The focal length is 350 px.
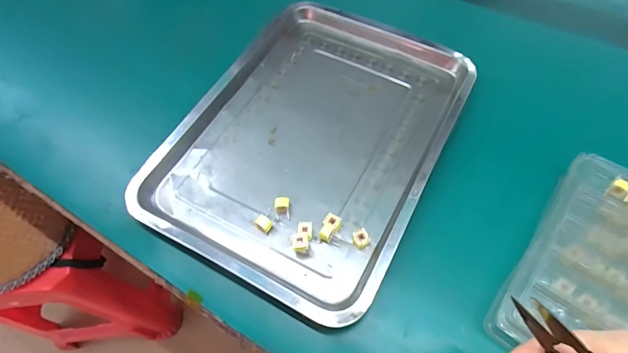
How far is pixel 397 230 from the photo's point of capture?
347 mm

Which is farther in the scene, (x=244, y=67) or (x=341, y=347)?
(x=244, y=67)

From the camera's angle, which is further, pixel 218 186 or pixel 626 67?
pixel 626 67

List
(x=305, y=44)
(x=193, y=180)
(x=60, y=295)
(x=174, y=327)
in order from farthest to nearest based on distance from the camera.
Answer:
(x=174, y=327) > (x=60, y=295) > (x=305, y=44) > (x=193, y=180)

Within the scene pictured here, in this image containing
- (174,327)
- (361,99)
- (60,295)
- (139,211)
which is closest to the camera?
(139,211)

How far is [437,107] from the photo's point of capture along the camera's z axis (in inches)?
17.35

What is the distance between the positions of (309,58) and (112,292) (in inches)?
27.46

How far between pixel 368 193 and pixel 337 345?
15.9 centimetres

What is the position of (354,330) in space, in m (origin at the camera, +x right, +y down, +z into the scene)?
(0.038, 0.144, 0.323)

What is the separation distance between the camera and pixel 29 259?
2.272 ft

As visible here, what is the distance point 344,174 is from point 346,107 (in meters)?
0.099

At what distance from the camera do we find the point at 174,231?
14.05 inches

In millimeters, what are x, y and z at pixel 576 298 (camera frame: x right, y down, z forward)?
(238, 111, 308)

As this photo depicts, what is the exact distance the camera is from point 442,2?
1.750ft

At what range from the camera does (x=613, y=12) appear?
50.2cm

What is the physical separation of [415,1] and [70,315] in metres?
1.186

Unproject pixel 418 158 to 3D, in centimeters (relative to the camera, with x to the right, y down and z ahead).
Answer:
(12.2, -2.1, 40.4)

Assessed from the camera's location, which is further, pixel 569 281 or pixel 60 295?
pixel 60 295

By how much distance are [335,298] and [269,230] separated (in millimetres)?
98

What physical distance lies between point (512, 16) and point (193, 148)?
1.621ft

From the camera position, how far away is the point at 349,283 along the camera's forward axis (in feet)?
1.117

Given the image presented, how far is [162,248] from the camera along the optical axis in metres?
0.367

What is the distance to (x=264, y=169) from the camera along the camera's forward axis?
41.7 cm
